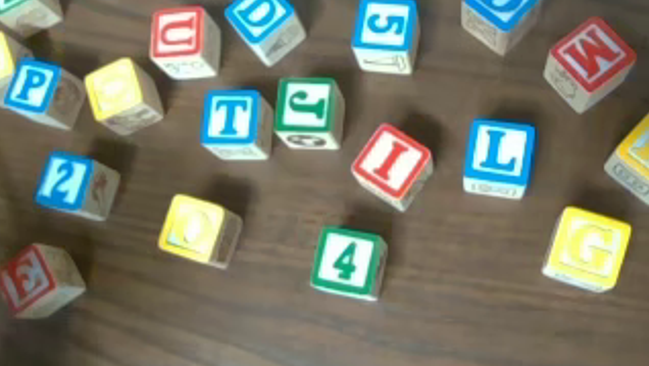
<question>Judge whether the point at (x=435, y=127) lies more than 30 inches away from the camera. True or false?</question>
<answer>false</answer>
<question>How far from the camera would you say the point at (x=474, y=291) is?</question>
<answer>13.2 inches</answer>
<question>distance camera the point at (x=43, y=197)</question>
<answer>14.3 inches</answer>
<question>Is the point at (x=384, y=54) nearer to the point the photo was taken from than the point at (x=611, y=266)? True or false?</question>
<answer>false</answer>
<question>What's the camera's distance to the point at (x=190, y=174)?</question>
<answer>15.0 inches</answer>
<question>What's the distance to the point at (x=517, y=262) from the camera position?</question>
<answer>13.1 inches</answer>
